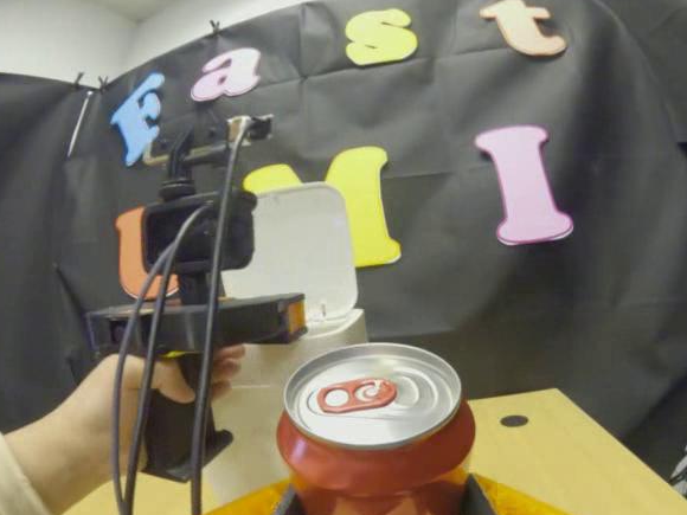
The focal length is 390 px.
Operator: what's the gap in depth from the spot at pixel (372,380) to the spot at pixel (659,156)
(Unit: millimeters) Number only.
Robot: 500
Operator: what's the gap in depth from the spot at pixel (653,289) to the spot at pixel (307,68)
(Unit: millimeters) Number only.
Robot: 306
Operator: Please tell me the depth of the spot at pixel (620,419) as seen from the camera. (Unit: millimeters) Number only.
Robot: 609
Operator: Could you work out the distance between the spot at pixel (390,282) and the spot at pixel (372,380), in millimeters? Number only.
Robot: 690
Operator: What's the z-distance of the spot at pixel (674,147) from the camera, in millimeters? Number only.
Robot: 588
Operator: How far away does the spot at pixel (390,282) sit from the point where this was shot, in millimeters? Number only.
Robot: 791
